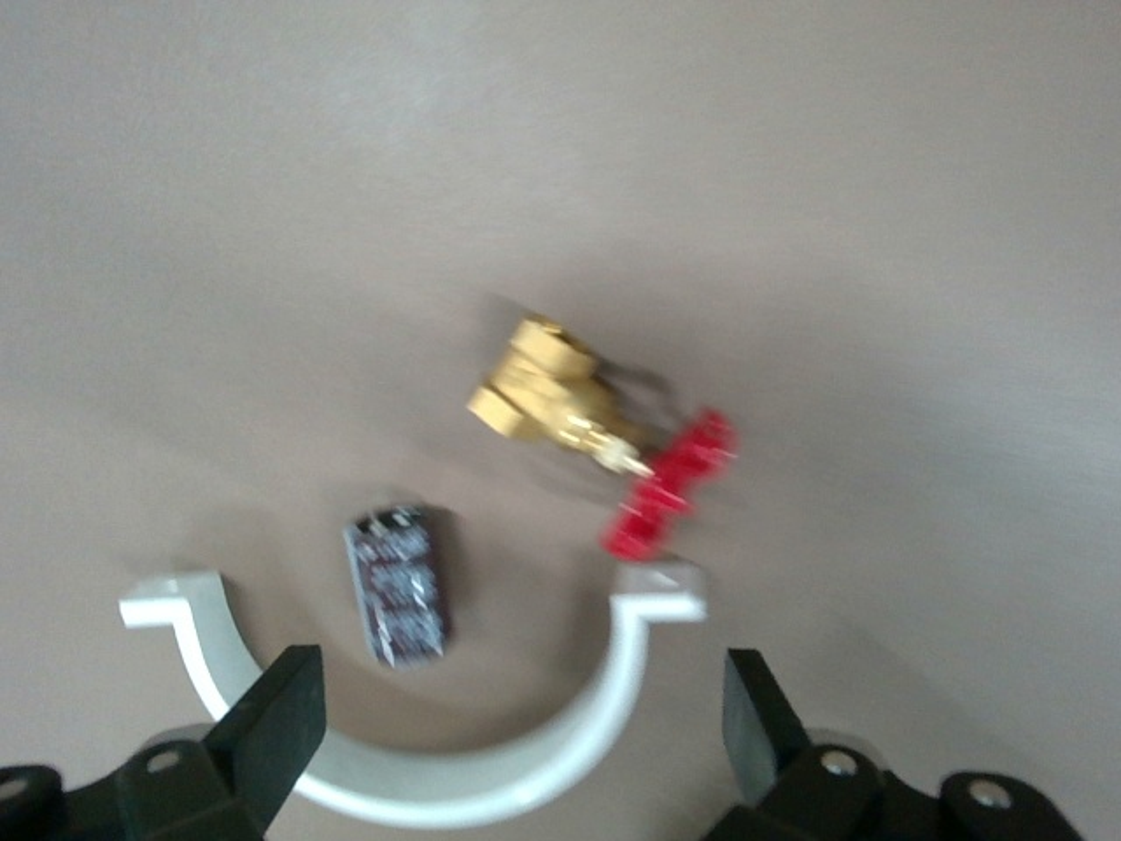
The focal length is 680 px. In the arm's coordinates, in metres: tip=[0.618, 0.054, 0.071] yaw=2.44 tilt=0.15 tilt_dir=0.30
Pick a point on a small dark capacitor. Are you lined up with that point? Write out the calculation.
Small dark capacitor: pixel (398, 584)
Spot straight below the gripper: (554, 558)
Offset right in the image ~ -0.048 m
Offset up in the image ~ 0.001 m
Image right, in the arm's axes = (cos(yaw), sin(yaw)) = (cos(2.44), sin(2.44)) = (-0.764, 0.645)
Image up, in the arm's axes = (-sin(yaw), cos(yaw)) = (-0.645, -0.764)
Move = offset right * image right + offset up * image up = -0.048 * (-0.764, 0.645) + 0.001 * (-0.645, -0.764) = (0.036, -0.032) m
New position = tip + move = (0.618, 0.054) + (0.036, -0.032) = (0.654, 0.022) m
Distance to move = sqrt(0.036**2 + (-0.032)**2) = 0.048 m
Lined up (within 0.02 m)? 0.048 >= 0.02, so no
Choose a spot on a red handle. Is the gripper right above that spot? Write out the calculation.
Red handle: pixel (654, 503)
Spot straight below the gripper: (554, 558)
Offset right in the image ~ 0.032 m
Offset up in the image ~ 0.036 m
Image right, in the arm's axes = (cos(yaw), sin(yaw)) = (cos(2.44), sin(2.44)) = (-0.764, 0.645)
Image up, in the arm's axes = (-sin(yaw), cos(yaw)) = (-0.645, -0.764)
Move = offset right * image right + offset up * image up = 0.032 * (-0.764, 0.645) + 0.036 * (-0.645, -0.764) = (-0.048, -0.007) m
New position = tip + move = (0.618, 0.054) + (-0.048, -0.007) = (0.570, 0.047) m
Distance to move = sqrt((-0.048)**2 + (-0.007)**2) = 0.049 m
Lined up (within 0.02 m)? 0.049 >= 0.02, so no
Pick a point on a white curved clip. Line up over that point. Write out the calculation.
White curved clip: pixel (440, 794)
Spot straight below the gripper: (554, 558)
Offset right in the image ~ -0.044 m
Offset up in the image ~ -0.088 m
Image right, in the arm's axes = (cos(yaw), sin(yaw)) = (cos(2.44), sin(2.44)) = (-0.764, 0.645)
Image up, in the arm's axes = (-sin(yaw), cos(yaw)) = (-0.645, -0.764)
Move = offset right * image right + offset up * image up = -0.044 * (-0.764, 0.645) + (-0.088) * (-0.645, -0.764) = (0.090, 0.039) m
New position = tip + move = (0.618, 0.054) + (0.090, 0.039) = (0.708, 0.093) m
Distance to move = sqrt(0.090**2 + 0.039**2) = 0.098 m
Lined up already (within 0.02 m)? 0.098 >= 0.02, so no
